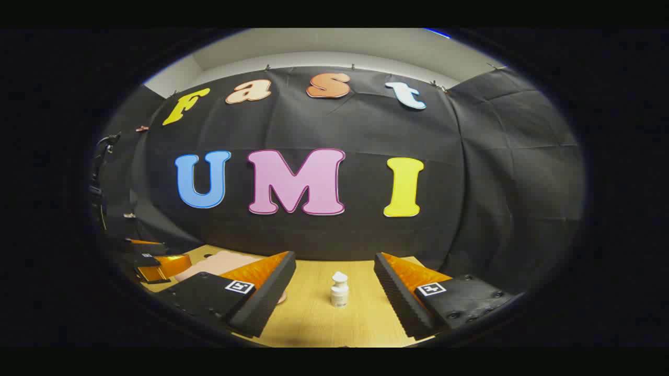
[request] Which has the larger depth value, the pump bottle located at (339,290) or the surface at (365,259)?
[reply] the surface at (365,259)
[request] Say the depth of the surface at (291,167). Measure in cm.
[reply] 53.9 centimetres
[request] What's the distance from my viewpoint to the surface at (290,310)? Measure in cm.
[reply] 33.7 centimetres
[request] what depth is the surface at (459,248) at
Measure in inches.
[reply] 22.8 inches
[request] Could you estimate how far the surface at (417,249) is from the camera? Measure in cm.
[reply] 63.6 centimetres
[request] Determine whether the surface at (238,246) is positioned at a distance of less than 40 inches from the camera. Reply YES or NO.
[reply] YES
